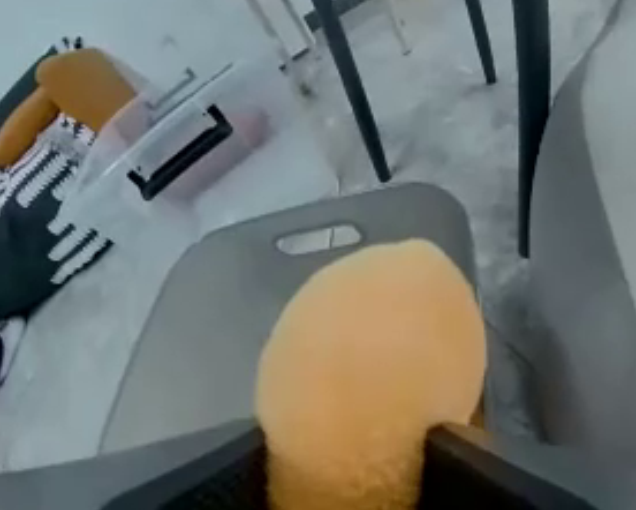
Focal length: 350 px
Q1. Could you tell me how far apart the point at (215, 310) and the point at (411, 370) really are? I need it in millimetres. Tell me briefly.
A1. The distance from the point at (215, 310) to the point at (411, 370) is 274 millimetres.

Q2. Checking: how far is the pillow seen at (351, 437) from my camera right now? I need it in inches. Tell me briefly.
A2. The pillow seen at (351, 437) appears at a camera distance of 2.9 inches.

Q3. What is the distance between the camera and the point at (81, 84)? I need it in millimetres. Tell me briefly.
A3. Seen from the camera, the point at (81, 84) lies at a depth of 858 millimetres.

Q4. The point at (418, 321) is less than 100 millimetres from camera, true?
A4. Yes

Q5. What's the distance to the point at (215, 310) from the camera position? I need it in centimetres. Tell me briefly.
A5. The camera sees the point at (215, 310) at a depth of 32.4 centimetres.

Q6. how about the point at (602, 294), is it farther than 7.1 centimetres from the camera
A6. Yes

